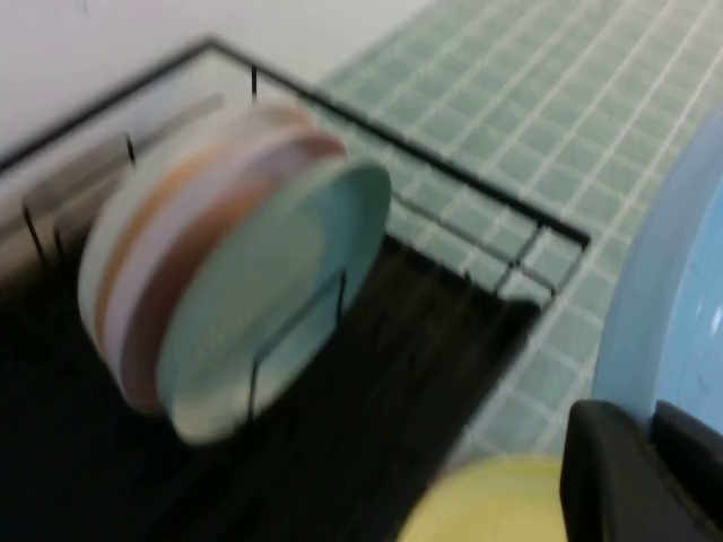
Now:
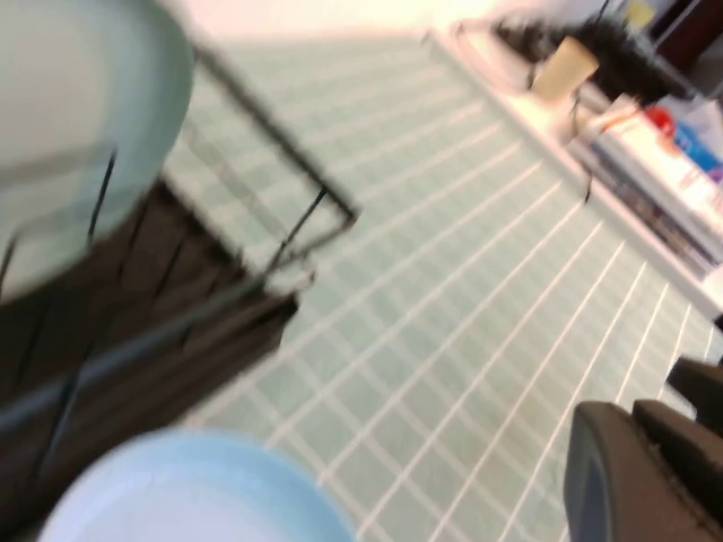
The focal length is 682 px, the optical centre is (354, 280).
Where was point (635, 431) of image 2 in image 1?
on the gripper
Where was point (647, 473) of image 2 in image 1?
on the gripper
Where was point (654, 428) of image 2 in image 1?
on the gripper
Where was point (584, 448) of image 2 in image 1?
on the gripper
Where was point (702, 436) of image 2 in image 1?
on the gripper
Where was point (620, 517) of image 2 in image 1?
on the gripper
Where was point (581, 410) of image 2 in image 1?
on the gripper
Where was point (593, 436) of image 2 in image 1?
on the gripper
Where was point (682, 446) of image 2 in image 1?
on the gripper
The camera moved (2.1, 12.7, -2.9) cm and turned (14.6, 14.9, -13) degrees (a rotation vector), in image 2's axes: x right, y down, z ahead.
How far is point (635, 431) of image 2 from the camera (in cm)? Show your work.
In image 1: it moves with the camera, so can't triangulate
Estimated depth ≈ 10.0 cm
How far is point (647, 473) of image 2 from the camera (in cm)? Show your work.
In image 1: it moves with the camera, so can't triangulate
Estimated depth ≈ 8.8 cm
